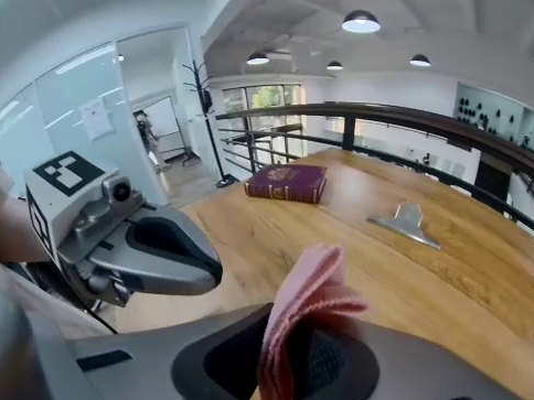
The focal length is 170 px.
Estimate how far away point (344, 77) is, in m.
4.506
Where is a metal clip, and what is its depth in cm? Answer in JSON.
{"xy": [406, 223], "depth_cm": 32.9}
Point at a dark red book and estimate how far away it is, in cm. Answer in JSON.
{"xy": [287, 182], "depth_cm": 45.7}
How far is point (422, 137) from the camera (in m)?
3.610
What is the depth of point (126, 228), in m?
0.115
